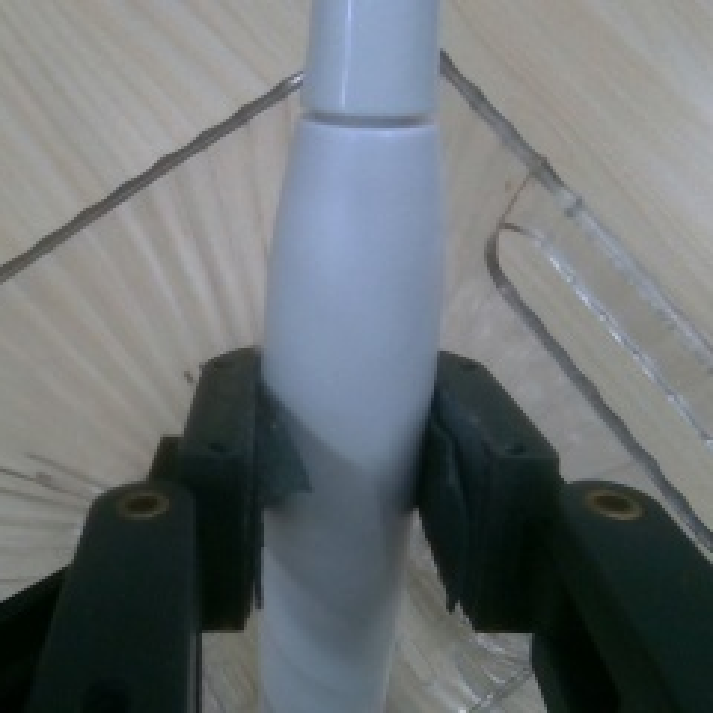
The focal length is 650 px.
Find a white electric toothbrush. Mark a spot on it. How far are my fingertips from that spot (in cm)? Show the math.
Where the fingertips would meet: at (329, 394), depth ~ 11.2 cm
White electric toothbrush: at (355, 256), depth ~ 8.1 cm
Ahead = object depth - fingertip depth = 8.1 - 11.2 = -3.1 cm
Right of the fingertips ~ 0.1 cm
Down from the fingertips ~ -1.9 cm
Straight-line distance = sqrt(ahead**2 + right**2 + down**2) = sqrt((-3.1)**2 + 0.1**2 + (-1.9)**2) = 3.6 cm
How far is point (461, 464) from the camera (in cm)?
8.2
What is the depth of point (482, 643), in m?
0.17
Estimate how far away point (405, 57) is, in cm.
7.6
